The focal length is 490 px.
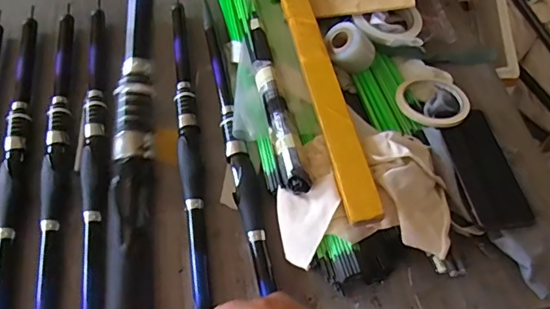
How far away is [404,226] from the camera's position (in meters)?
0.524

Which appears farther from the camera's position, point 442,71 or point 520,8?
point 520,8

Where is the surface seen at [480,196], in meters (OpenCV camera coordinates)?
(0.242, 0.049, 0.575)

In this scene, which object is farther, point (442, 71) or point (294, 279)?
point (442, 71)

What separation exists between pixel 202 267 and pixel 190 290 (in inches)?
1.09

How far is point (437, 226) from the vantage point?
1.738ft

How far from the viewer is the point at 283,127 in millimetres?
568

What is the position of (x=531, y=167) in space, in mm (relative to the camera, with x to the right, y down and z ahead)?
(328, 17, 623)

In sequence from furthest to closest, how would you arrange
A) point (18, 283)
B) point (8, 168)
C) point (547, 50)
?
point (547, 50) > point (8, 168) > point (18, 283)

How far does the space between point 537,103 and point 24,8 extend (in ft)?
3.263

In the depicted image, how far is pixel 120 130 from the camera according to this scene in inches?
13.67

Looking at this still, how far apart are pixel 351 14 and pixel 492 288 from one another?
409 millimetres

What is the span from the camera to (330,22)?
729 millimetres

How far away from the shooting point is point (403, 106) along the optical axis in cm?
63.0

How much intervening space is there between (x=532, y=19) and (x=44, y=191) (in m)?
1.039

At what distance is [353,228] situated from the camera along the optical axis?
20.60 inches

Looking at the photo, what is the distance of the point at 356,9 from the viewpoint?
70.5 cm

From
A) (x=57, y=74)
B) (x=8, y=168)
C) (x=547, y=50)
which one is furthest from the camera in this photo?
(x=547, y=50)

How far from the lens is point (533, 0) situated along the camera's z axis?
1150mm

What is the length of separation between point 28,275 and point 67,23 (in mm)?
373

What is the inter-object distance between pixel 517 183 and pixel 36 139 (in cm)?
59.1

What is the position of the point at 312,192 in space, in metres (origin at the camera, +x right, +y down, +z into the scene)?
(0.043, 0.043, 0.554)

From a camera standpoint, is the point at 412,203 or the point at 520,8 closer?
the point at 412,203
